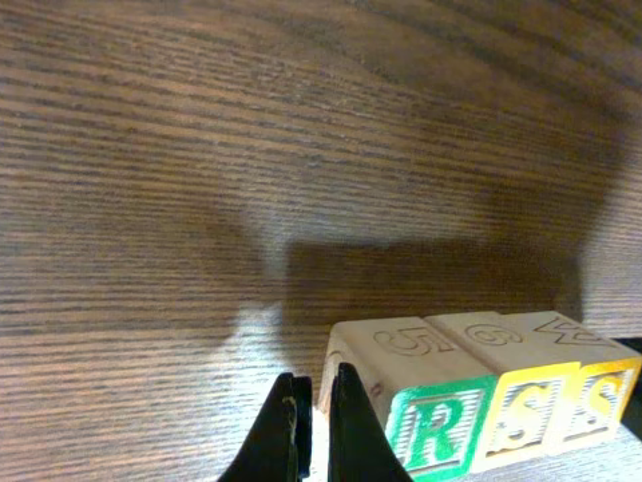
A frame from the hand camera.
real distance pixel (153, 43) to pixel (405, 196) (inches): 2.7
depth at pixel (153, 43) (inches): 3.2
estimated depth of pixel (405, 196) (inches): 4.6
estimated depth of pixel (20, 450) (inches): 3.6
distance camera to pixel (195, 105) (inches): 3.4
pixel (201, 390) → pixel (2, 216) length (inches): 2.3
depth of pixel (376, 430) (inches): 2.8
